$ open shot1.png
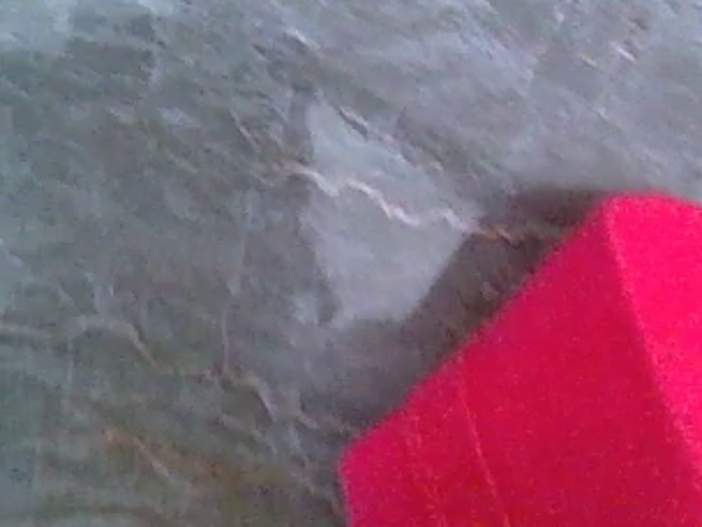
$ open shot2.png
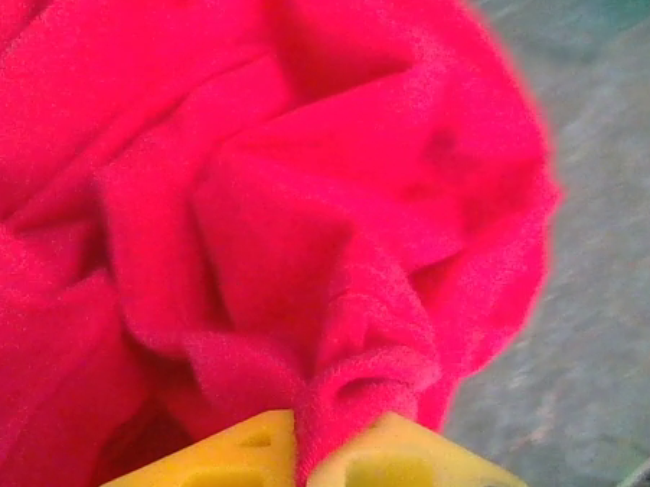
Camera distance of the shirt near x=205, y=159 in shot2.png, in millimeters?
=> 213 millimetres.
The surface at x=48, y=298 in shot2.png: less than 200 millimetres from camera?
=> Yes.
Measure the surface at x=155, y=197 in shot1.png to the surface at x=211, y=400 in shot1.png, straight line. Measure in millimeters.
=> 21 millimetres.
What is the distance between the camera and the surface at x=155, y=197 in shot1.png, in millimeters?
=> 89 millimetres.
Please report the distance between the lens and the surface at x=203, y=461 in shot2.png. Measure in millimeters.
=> 73 millimetres.
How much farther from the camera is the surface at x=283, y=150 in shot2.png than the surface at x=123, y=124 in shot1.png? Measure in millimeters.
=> 135 millimetres.
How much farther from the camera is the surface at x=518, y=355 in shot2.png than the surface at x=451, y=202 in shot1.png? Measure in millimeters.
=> 296 millimetres.
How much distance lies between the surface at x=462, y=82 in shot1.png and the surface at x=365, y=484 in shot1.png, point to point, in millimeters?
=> 43 millimetres.
